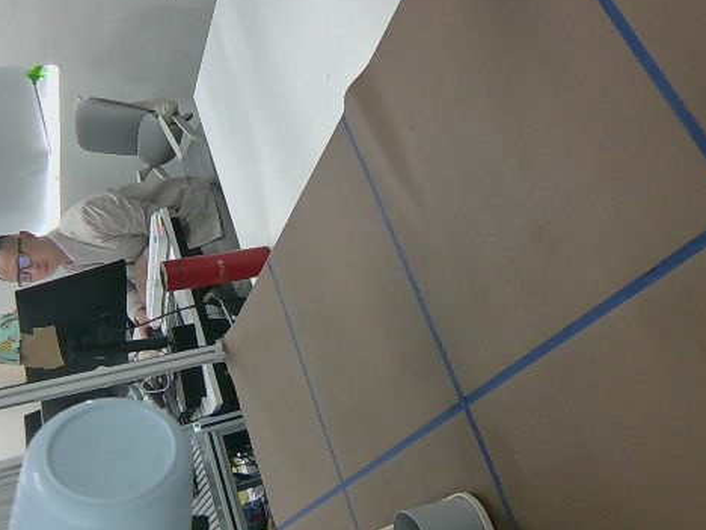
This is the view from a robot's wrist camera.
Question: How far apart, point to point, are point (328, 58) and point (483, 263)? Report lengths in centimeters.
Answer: 58.4 cm

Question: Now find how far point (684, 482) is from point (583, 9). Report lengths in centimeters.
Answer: 36.9 cm

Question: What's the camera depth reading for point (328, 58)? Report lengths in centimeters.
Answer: 113.9 cm

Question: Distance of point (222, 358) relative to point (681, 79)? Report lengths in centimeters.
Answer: 123.2 cm

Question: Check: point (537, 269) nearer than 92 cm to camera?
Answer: Yes

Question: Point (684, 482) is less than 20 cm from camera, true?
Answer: No

